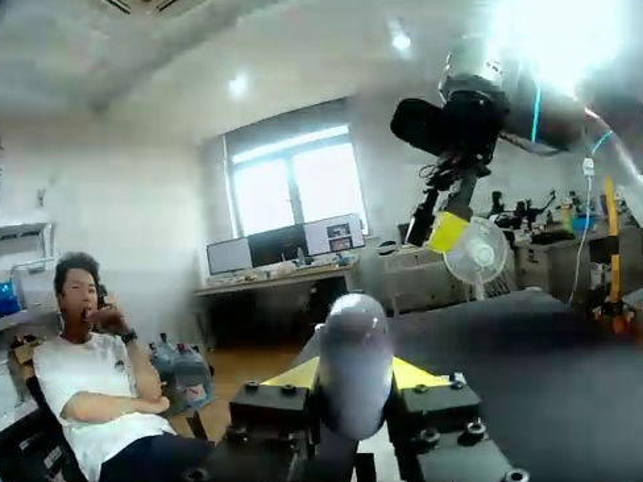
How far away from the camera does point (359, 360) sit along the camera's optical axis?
0.074 m

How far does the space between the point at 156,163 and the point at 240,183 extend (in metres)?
1.127

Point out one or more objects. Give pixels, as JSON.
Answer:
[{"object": "rounded case", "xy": [355, 340]}]

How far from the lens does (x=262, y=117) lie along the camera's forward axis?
298.2 centimetres

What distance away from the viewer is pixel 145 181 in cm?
231.3

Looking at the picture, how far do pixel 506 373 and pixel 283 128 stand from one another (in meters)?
3.203

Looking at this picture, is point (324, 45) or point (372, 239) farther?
point (372, 239)

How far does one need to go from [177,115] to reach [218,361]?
8.296 ft

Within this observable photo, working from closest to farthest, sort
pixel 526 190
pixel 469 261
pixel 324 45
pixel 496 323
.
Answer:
1. pixel 496 323
2. pixel 469 261
3. pixel 324 45
4. pixel 526 190

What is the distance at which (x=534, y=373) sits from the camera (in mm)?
298

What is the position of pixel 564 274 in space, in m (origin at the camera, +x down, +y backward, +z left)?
(0.179, -1.144, -1.403)

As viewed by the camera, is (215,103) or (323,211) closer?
(215,103)

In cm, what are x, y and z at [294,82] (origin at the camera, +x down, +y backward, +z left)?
(-154.3, -238.0, 30.0)

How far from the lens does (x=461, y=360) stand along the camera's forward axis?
0.421 meters

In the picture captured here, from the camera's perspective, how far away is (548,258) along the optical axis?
1.175m

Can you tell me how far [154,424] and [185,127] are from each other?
2951 millimetres

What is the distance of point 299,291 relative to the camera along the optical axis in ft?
10.062

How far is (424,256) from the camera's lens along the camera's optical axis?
2326 mm
